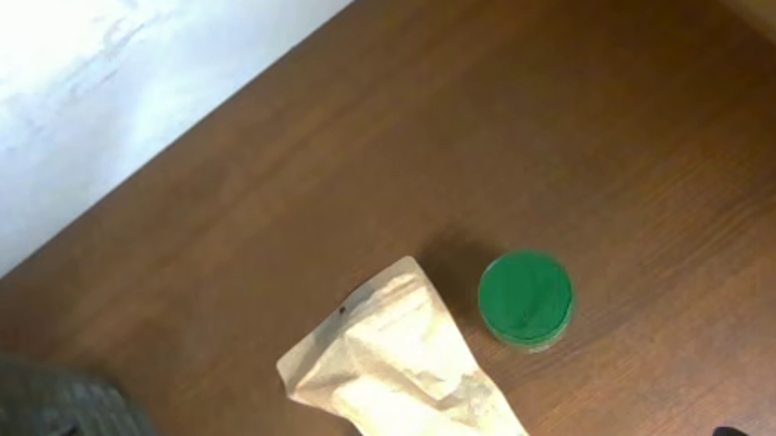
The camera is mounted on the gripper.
[request] Left or right: which way does the white pouch near x=380, y=366 travel to reach the green-lidded jar near x=526, y=287 in this shot?
[reply] right
[request] Does the green-lidded jar near x=526, y=287 measure wider than 4 in? Reply YES or NO.
[reply] NO
[request] Which vertical direction in the image is the white pouch near x=380, y=366 from the green-lidded jar near x=526, y=287? Answer up or down.
[reply] down
